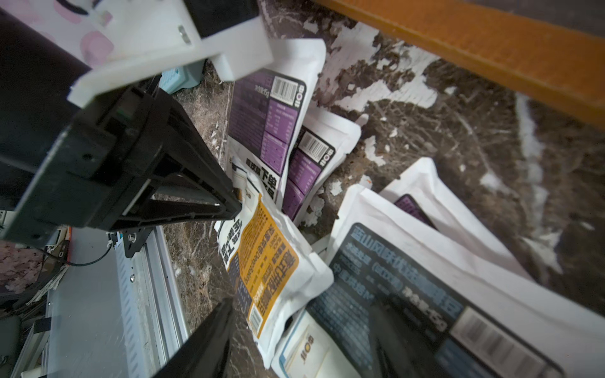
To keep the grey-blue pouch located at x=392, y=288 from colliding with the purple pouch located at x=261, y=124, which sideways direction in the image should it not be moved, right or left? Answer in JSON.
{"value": "left"}

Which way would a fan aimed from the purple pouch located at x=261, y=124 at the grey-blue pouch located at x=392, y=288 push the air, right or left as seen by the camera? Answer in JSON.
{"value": "right"}

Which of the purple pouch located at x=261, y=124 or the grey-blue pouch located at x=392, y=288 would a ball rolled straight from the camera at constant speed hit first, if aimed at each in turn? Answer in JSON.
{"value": "the grey-blue pouch"}

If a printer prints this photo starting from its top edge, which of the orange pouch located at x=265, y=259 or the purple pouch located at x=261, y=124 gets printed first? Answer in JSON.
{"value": "the purple pouch"}

